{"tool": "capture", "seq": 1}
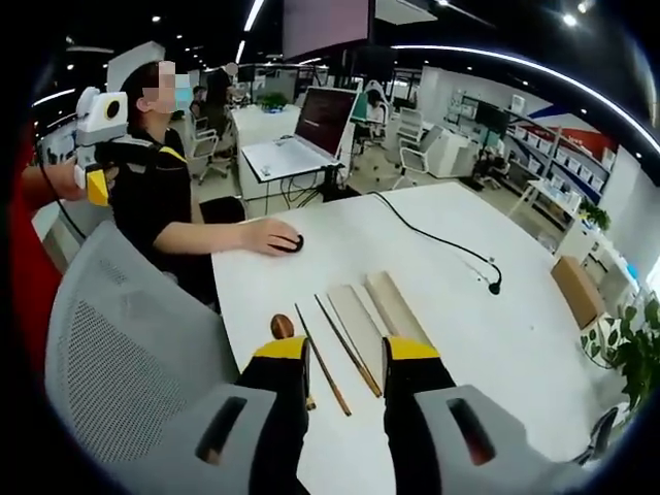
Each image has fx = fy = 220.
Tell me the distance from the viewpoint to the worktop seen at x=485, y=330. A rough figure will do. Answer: It's about 0.4 m away.
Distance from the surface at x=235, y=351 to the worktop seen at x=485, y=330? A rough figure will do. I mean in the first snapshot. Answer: Estimated: 0.5 m.
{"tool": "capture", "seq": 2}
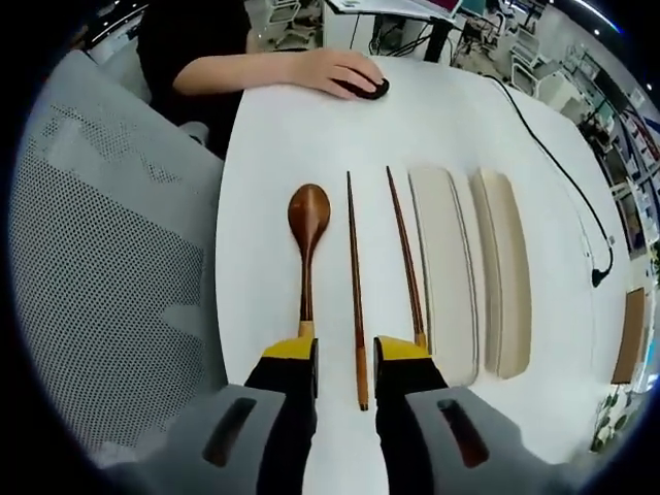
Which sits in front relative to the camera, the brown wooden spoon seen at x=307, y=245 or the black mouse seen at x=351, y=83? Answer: The brown wooden spoon sits closer.
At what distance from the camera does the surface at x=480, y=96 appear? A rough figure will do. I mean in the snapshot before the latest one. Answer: It's roughly 3.7 m from the lens.
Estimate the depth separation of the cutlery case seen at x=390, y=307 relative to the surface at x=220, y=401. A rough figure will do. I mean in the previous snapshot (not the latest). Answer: It's 0.4 m deeper.
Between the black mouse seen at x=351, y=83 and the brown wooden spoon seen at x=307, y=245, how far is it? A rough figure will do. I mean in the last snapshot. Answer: It's about 0.2 m.
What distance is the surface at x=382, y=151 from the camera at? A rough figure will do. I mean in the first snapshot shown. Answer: Its depth is about 3.8 m.
